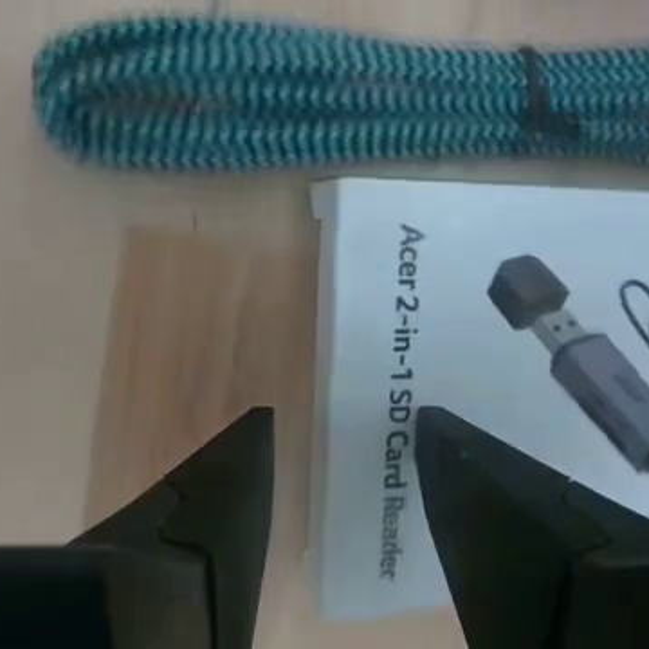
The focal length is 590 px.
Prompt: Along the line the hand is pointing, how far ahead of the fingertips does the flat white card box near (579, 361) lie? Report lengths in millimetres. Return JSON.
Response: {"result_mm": 10}

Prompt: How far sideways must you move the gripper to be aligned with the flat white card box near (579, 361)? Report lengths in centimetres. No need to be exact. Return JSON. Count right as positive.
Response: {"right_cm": 5}

